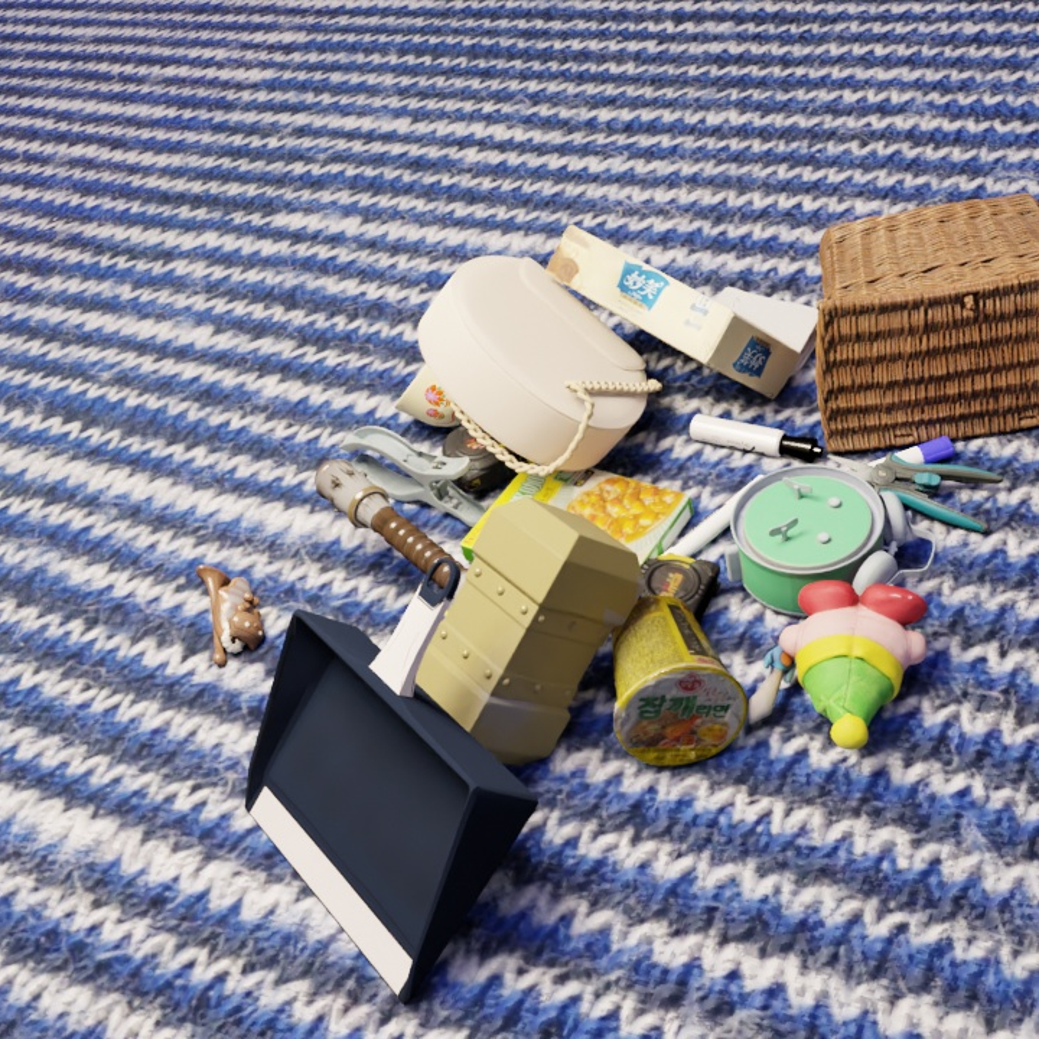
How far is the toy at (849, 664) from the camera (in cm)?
98.4
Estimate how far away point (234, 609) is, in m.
1.16
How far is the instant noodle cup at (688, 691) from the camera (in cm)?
100.9
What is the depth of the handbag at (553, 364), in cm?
121.1
